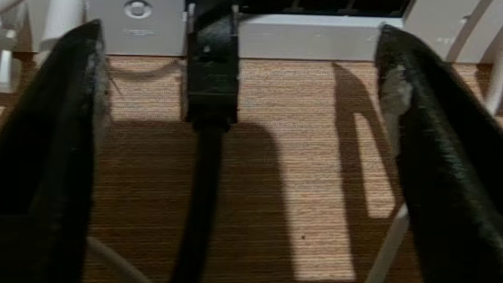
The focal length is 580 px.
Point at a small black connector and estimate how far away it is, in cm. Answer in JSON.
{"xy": [212, 30], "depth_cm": 14.1}
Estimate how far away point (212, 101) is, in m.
0.133
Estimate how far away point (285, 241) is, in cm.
14.3
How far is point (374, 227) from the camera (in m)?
0.146
